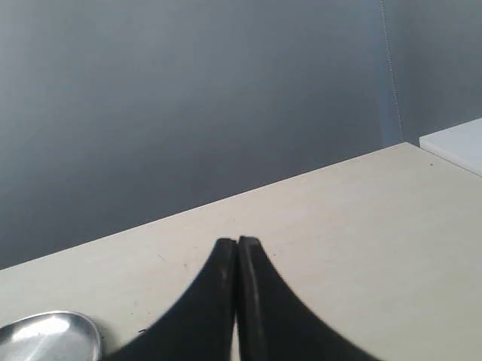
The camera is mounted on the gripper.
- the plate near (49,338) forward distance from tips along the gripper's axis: 0.244 m
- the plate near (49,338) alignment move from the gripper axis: Left: 0.222 m; down: 0.275 m
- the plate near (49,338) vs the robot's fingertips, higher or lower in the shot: Lower
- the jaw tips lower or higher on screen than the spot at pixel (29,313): Higher
